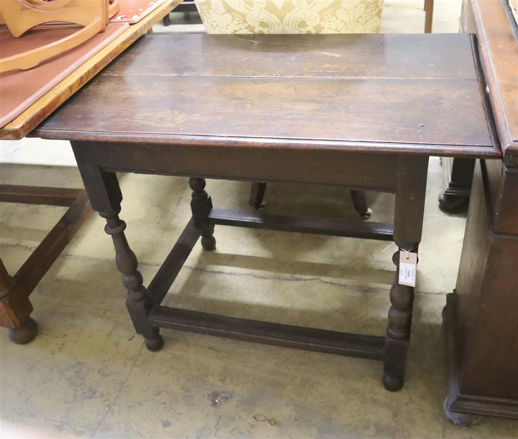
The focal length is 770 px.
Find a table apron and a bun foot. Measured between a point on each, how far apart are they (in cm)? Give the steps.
Table apron: pixel (245, 164), depth ≈ 152.5 cm
Bun foot: pixel (460, 417), depth ≈ 172.8 cm
Gap across the image ≈ 73.3 cm
Depth gap = 172.8 − 152.5 = 20.3 cm
Total distance = √(gap across the image² + depth gap²) = √(73.3² + 20.3²) = 76.1 cm
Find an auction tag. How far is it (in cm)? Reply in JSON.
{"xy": [407, 268], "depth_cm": 159.7}
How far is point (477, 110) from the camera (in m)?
1.429
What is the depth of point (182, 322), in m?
1.894
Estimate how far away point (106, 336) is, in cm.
205.4
